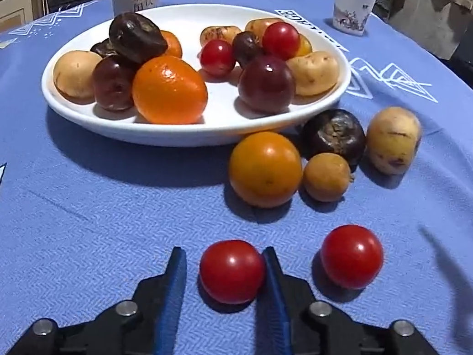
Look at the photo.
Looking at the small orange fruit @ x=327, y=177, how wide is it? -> 2.6cm
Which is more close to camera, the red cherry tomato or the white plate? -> the red cherry tomato
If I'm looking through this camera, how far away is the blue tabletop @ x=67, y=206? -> 14.5cm
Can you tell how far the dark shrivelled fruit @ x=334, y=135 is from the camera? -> 16.5cm
